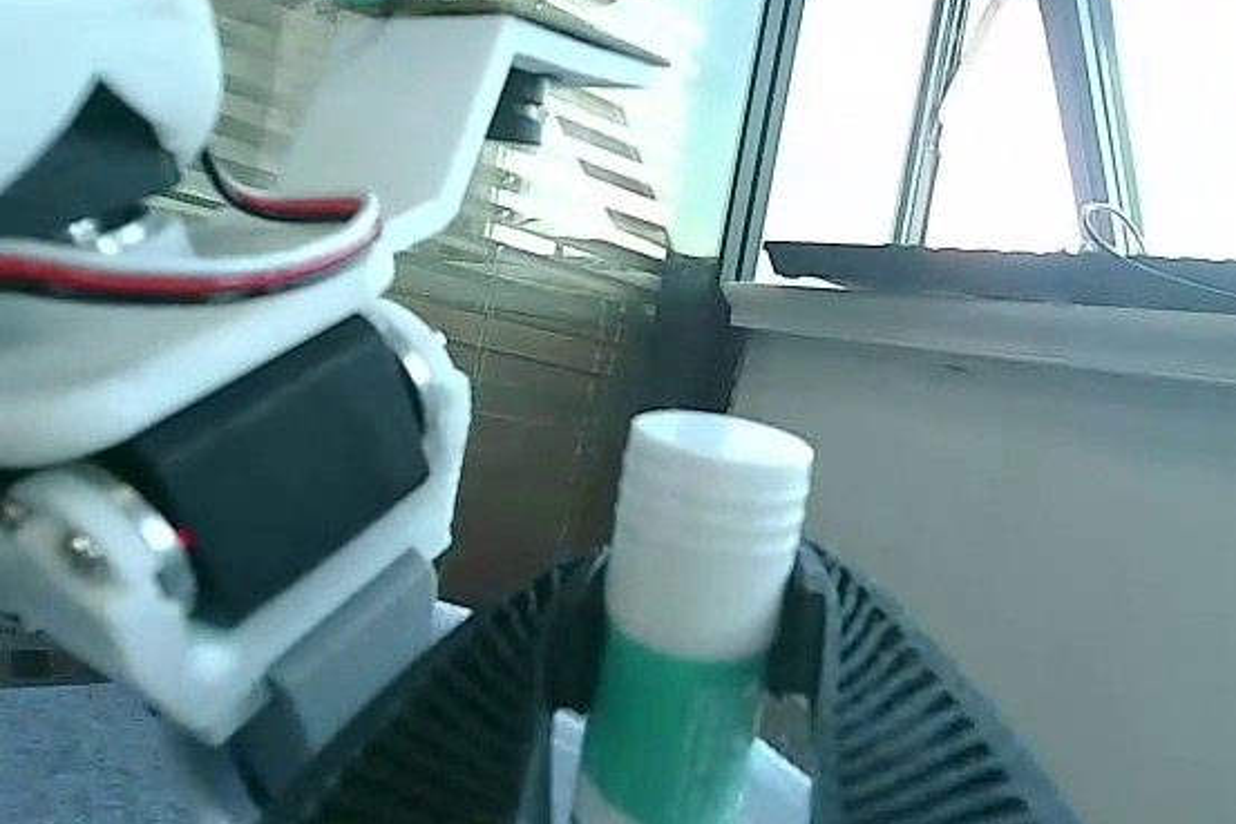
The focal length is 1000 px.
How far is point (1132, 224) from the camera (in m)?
0.982
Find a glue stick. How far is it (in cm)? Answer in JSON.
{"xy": [711, 483], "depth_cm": 10.9}
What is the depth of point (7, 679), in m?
0.518
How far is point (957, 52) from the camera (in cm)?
88.4
